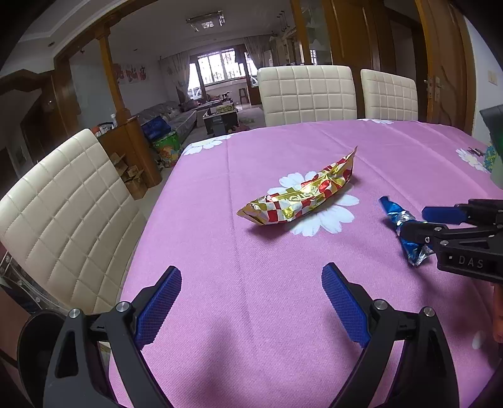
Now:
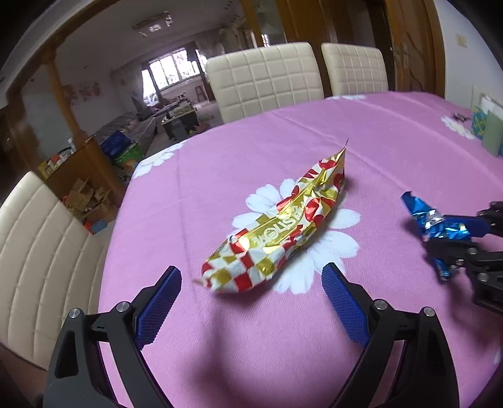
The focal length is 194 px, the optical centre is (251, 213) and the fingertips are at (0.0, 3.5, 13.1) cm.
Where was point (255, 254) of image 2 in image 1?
[282, 203]
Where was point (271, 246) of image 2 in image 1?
[293, 201]
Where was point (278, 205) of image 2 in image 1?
[302, 184]
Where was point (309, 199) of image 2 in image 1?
[323, 180]
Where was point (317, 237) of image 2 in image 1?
[325, 207]
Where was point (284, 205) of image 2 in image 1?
[306, 184]
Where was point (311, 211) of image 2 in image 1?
[323, 187]
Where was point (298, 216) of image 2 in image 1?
[314, 192]
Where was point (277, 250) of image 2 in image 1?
[297, 203]
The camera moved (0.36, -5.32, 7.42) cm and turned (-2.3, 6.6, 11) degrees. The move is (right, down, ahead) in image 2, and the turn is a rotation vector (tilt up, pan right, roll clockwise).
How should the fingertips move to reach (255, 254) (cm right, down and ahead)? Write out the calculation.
Same point in image 1: (282, 203)
Lens distortion: small
Without the rotation = (282, 203) rotated by (2.3, -6.6, -11) degrees = (256, 192)
Disparity in y = 192 - 254 = -62 px
Pixels from centre = 192 - 213 = -21 px
Depth = (focal length * move down - pixels from centre * move ahead) / disparity = (194 * (-5.32) - (-21) * 7.42) / (-62) = (-1032.08 - (-155.82)) / (-62) = -876.26 / (-62) = 14.1 cm
Right of the camera = (x - centre x) * depth / focal length = (255 - 251) * 14.1 / 194 = 0.3 cm
Down from the camera = (y - centre y) * depth / focal length = (254 - 213) * 14.1 / 194 = 3.0 cm
From the fingertips = (right, down, depth) - fingertips = (0.3, 3.0, 14.1) - (0.0, 3.5, 13.1) = (0.3, -0.5, 1.0) cm
If I closed now, would that point be between the fingertips? maybe
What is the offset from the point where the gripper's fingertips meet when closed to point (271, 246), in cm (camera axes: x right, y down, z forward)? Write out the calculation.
Same point in image 1: (293, 201)
Lens distortion: small
Without the rotation = (293, 201) rotated by (2.3, -6.6, -11) degrees = (267, 188)
Disparity in y = 188 - 246 = -58 px
Pixels from centre = 188 - 213 = -25 px
Depth = (focal length * move down - pixels from centre * move ahead) / disparity = (194 * (-5.32) - (-25) * 7.42) / (-58) = (-1032.08 - (-185.5)) / (-58) = -846.58 / (-58) = 14.6 cm
Right of the camera = (x - centre x) * depth / focal length = (271 - 251) * 14.6 / 194 = 1.5 cm
Down from the camera = (y - centre y) * depth / focal length = (246 - 213) * 14.6 / 194 = 2.5 cm
From the fingertips = (right, down, depth) - fingertips = (1.5, 2.5, 14.6) - (0.0, 3.5, 13.1) = (1.5, -1.0, 1.5) cm
If I closed now, would that point be between the fingertips? no
